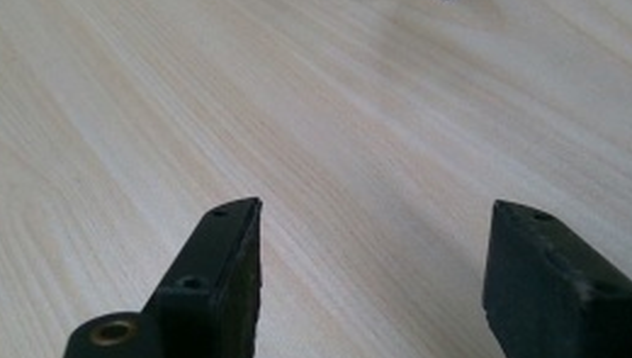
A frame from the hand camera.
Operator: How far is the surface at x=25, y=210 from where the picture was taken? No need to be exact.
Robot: 21 cm
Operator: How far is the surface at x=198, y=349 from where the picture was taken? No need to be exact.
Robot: 7 cm
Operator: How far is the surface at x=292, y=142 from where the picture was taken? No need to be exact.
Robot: 18 cm
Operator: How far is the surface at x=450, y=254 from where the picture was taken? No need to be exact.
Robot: 15 cm
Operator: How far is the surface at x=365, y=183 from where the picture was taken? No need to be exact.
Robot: 17 cm
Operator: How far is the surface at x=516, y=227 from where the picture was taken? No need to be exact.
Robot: 9 cm
